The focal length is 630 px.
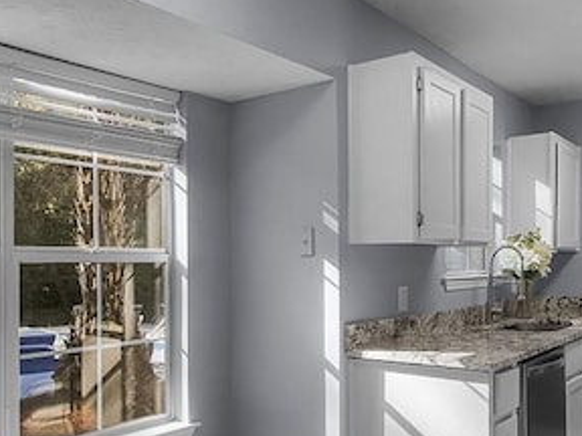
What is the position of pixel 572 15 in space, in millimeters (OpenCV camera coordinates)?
(1398, -994, 3184)

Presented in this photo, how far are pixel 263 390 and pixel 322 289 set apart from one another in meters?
0.58

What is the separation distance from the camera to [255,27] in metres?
2.39

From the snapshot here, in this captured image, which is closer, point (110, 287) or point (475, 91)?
point (110, 287)

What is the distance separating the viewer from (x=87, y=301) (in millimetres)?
2576

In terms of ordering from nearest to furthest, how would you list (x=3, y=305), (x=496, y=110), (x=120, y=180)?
(x=3, y=305) → (x=120, y=180) → (x=496, y=110)

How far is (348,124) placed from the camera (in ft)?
9.24

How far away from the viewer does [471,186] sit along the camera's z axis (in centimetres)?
306

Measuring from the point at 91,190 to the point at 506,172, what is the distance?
115 inches

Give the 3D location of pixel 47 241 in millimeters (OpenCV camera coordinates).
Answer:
(-928, 97, 2460)

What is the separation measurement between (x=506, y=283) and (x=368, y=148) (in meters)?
2.12

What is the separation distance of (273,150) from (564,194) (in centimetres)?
243

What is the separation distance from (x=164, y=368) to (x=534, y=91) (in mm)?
3262

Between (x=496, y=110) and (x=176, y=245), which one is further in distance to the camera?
(x=496, y=110)

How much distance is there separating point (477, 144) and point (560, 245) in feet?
5.33

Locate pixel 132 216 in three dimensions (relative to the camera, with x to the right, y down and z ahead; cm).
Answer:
(-68, 0, 278)

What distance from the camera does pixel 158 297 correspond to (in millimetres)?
2851

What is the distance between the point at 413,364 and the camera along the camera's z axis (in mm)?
2464

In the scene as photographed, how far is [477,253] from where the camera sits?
13.2 feet

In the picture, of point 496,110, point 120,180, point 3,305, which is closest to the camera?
point 3,305

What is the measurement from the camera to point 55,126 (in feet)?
7.92

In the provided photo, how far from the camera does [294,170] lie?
2835 mm
